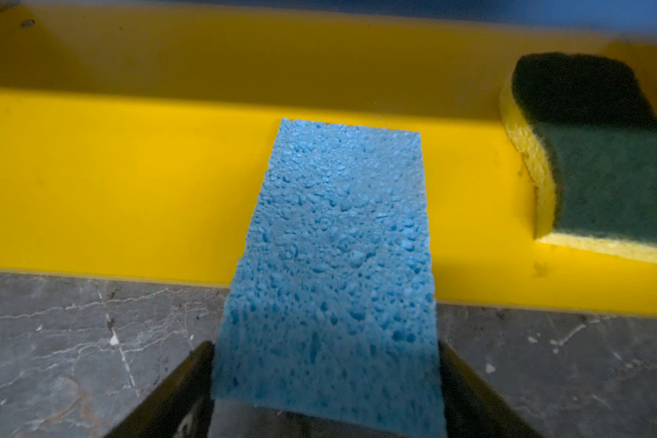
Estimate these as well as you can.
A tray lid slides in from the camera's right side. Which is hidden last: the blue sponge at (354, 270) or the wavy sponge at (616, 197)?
the blue sponge
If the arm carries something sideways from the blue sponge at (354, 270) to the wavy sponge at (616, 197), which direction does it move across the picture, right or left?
right
